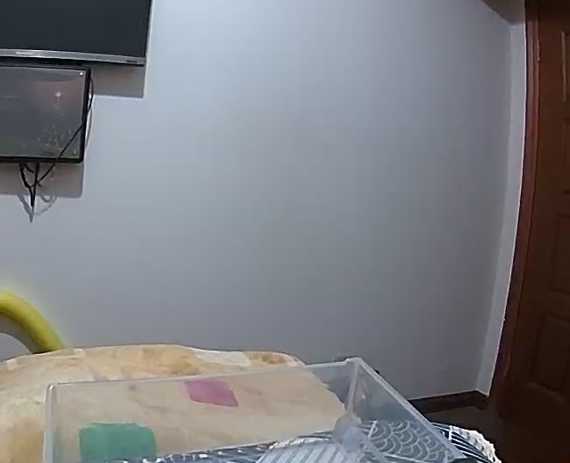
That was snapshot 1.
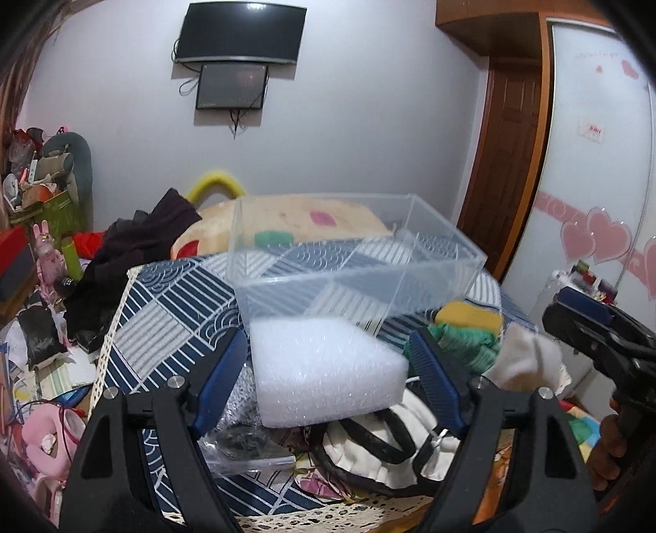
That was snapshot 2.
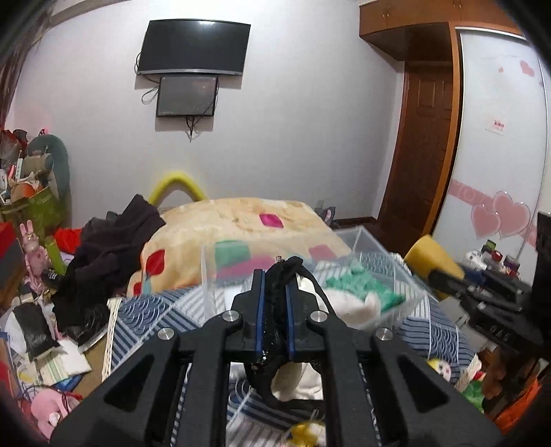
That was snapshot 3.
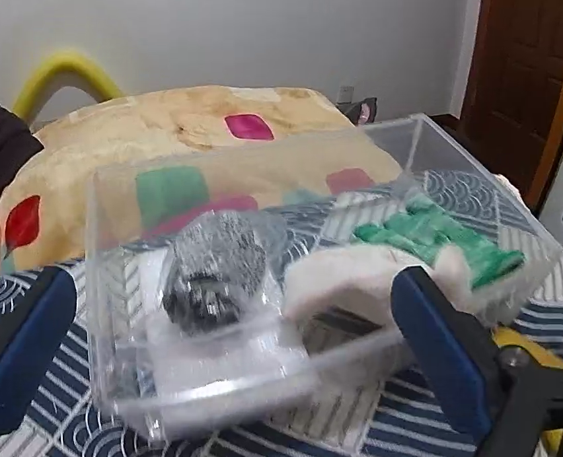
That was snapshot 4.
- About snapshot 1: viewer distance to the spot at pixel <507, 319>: 234 centimetres
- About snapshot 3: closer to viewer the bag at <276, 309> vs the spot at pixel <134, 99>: The bag at <276, 309>
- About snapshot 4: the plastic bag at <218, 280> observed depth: 19 centimetres
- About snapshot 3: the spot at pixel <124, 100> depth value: 97 centimetres
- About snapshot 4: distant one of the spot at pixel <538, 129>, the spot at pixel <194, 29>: The spot at pixel <538, 129>
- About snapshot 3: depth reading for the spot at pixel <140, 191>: 129 centimetres
